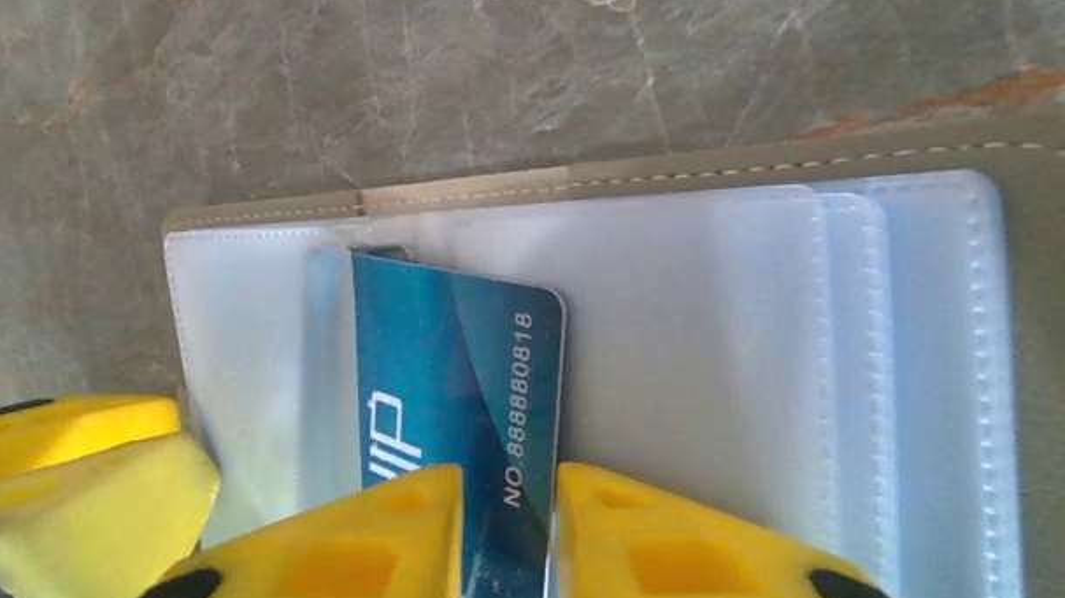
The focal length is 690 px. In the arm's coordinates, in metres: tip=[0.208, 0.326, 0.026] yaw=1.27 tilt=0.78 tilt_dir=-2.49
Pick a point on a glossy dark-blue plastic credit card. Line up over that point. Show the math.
Glossy dark-blue plastic credit card: pixel (460, 370)
Where the gripper would land: (520, 494)
Error right in the picture ≈ -0.010 m
Error up in the picture ≈ 0.016 m
Picture right, in the arm's axes = (cos(yaw), sin(yaw)) = (cos(1.27), sin(1.27)) = (0.296, 0.955)
Picture up, in the arm's axes = (-sin(yaw), cos(yaw)) = (-0.955, 0.296)
Move = error right × picture right + error up × picture up = -0.010 × (0.296, 0.955) + 0.016 × (-0.955, 0.296) = (-0.018, -0.005) m
New position = tip + move = (0.208, 0.326) + (-0.018, -0.005) = (0.190, 0.321) m
Length of the move = √((-0.018)² + (-0.005)²) = 0.019 m
Lined up before the move (within 0.02 m)? 0.019 < 0.02, so yes
